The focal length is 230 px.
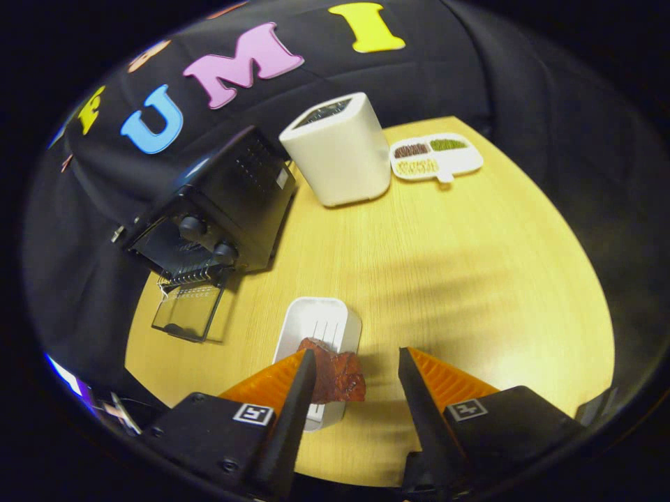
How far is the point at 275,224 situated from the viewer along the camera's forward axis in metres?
0.374

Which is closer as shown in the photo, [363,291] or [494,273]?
[494,273]

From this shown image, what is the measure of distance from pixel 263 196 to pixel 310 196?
0.341ft

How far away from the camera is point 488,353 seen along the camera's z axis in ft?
0.514

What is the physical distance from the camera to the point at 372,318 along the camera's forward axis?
235 millimetres

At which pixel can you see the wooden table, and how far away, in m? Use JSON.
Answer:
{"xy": [472, 279], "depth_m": 0.209}

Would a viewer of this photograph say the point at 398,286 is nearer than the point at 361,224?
Yes

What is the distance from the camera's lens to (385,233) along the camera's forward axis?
0.297 meters

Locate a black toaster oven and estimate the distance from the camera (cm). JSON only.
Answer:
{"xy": [217, 210], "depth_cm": 26.1}

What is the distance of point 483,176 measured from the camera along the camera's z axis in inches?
11.14

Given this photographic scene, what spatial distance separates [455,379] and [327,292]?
0.684 feet

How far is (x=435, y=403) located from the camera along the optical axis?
0.067m

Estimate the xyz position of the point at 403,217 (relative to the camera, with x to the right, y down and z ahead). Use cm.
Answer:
(9.3, -5.3, 30.0)

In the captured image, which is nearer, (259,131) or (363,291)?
(363,291)

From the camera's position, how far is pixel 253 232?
1.047ft

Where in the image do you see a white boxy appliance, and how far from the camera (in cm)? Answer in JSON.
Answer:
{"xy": [339, 149], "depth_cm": 28.6}

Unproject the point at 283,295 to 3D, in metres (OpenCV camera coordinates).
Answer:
(-0.072, 0.070, 0.308)

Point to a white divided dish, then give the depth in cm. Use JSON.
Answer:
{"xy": [436, 158], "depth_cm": 33.1}

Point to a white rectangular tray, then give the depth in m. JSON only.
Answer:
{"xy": [319, 326], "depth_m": 0.250}

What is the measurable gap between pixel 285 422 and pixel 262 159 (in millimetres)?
419

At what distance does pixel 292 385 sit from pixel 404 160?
39.8 cm

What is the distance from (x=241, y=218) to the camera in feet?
0.982
